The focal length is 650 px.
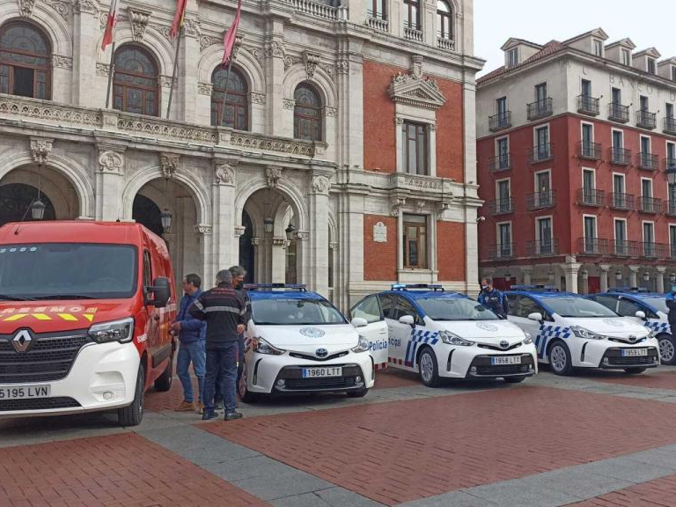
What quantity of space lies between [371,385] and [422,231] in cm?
1978

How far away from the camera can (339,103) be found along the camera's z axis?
26.4m

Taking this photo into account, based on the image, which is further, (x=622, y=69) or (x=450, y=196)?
(x=622, y=69)

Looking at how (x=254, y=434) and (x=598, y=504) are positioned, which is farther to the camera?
(x=254, y=434)

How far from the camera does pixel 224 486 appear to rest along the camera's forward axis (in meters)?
5.40

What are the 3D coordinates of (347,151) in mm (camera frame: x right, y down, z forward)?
(377, -4103, 26312)

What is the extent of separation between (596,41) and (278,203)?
27.3m

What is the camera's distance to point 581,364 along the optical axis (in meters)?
12.0

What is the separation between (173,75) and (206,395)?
16.8m

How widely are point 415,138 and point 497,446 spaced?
923 inches

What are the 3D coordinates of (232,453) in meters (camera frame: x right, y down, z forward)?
(-1.04, 1.98, 6.49)

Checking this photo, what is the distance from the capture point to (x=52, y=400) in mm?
6896

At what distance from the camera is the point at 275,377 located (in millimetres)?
8964

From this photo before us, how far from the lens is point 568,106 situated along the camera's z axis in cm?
3703

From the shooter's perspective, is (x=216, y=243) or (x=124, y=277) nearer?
(x=124, y=277)

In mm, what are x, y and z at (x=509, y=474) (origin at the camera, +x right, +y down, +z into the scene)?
(1494, 1931, 5649)

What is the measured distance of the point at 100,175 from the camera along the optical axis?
1869 centimetres

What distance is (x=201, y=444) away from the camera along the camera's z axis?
687cm

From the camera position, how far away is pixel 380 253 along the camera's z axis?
27.1 meters

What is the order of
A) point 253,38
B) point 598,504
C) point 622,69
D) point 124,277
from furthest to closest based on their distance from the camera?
point 622,69 > point 253,38 > point 124,277 > point 598,504

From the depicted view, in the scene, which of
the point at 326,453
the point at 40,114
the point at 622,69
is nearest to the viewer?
the point at 326,453

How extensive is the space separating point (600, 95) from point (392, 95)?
58.1 feet

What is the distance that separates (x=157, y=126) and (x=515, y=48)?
97.9ft
